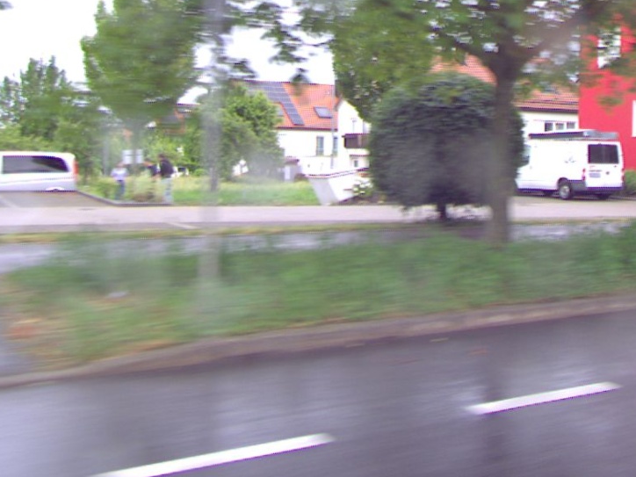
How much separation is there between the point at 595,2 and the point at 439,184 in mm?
5377

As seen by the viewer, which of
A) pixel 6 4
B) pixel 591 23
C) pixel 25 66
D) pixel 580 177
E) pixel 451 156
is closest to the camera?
pixel 6 4

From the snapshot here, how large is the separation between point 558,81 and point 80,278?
18.3 feet

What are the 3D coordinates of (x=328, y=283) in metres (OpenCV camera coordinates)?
(0.09, 0.33, 6.91)

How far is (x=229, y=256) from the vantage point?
753 centimetres

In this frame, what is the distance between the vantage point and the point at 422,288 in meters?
7.00

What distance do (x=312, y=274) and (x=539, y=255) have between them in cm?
225

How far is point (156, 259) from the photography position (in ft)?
26.2

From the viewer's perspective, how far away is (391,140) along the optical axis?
1396cm

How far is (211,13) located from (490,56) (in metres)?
3.61

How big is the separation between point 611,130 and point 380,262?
96.3 ft

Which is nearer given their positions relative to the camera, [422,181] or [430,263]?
[430,263]

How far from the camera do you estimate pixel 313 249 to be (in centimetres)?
800

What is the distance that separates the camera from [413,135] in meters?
13.9

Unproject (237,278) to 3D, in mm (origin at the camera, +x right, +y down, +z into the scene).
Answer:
(-648, 300, 7160)

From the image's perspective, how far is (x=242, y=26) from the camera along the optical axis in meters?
7.25

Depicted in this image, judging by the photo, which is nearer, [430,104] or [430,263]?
[430,263]

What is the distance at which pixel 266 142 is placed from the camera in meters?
52.1

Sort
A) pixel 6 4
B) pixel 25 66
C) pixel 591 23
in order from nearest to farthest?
pixel 6 4 → pixel 591 23 → pixel 25 66

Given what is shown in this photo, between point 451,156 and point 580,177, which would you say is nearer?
point 451,156

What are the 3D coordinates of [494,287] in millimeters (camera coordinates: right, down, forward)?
(1453, 383, 7147)

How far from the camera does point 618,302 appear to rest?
7.43 m

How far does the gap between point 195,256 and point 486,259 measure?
254 centimetres
